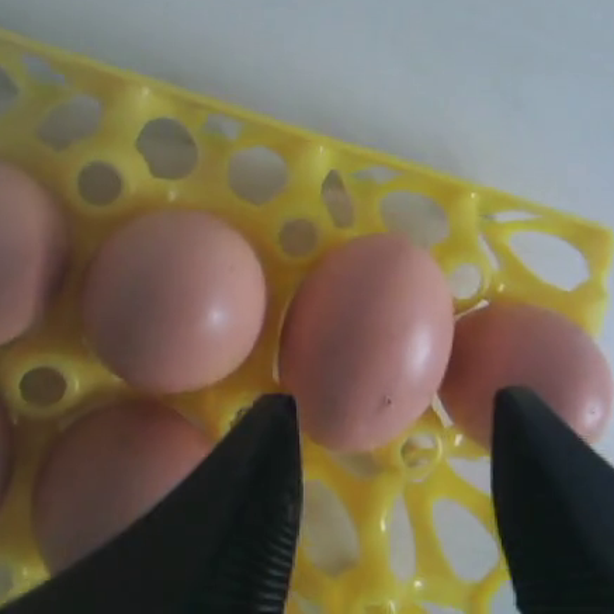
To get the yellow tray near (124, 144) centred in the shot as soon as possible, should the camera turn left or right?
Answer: left
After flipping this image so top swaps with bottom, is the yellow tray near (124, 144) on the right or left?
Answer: left
